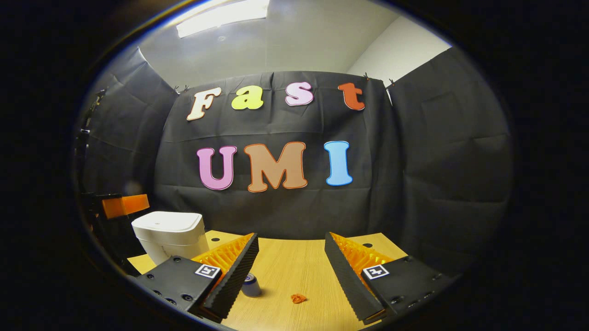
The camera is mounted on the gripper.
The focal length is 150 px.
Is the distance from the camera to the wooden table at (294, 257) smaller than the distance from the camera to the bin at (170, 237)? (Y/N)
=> N
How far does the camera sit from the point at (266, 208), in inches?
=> 33.3in
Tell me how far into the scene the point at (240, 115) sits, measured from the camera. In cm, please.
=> 85.5cm
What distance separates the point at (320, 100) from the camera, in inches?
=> 32.0in
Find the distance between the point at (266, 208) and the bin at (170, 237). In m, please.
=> 0.605m
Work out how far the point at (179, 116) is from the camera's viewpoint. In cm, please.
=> 81.3cm
